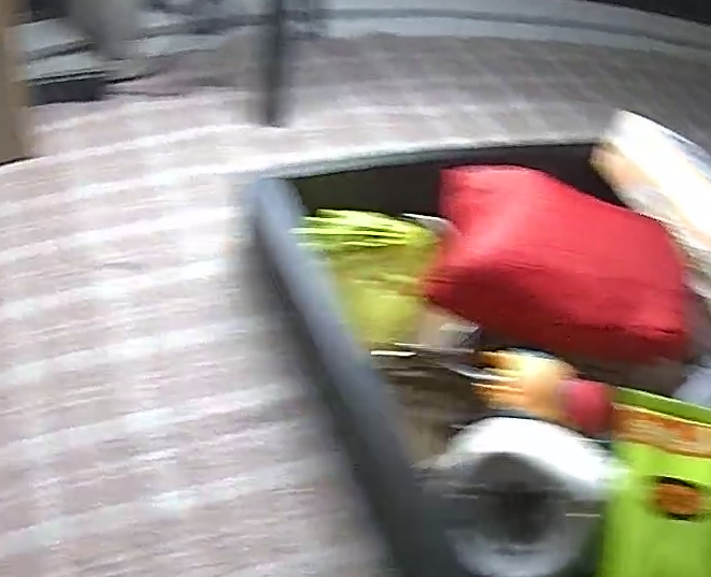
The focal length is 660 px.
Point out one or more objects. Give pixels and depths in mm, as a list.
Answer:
- dark open container (342, 403): 257 mm
- red cushion (554, 263): 279 mm
- green packet (659, 563): 194 mm
- white roll (516, 499): 215 mm

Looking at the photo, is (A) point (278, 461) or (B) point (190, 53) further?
(B) point (190, 53)

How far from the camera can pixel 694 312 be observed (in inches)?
11.12

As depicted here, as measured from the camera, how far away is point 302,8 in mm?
509

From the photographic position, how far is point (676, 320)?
272 millimetres

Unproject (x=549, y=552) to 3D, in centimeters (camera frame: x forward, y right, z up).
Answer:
(20.4, 6.7, -8.7)

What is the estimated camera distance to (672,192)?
350 mm

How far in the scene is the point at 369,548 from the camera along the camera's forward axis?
0.253m

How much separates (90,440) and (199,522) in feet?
0.204

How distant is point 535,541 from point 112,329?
21.6cm

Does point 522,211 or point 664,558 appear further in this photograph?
point 522,211

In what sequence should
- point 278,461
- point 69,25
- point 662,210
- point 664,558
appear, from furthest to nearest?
1. point 69,25
2. point 662,210
3. point 278,461
4. point 664,558

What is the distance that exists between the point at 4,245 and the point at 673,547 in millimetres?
354

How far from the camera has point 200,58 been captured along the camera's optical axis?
0.476 meters

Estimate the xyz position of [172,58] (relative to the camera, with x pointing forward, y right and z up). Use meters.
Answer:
(0.461, -0.132, 0.176)

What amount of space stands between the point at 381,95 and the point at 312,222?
0.701ft

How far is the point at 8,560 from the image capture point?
222 mm

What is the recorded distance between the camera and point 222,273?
0.341 meters
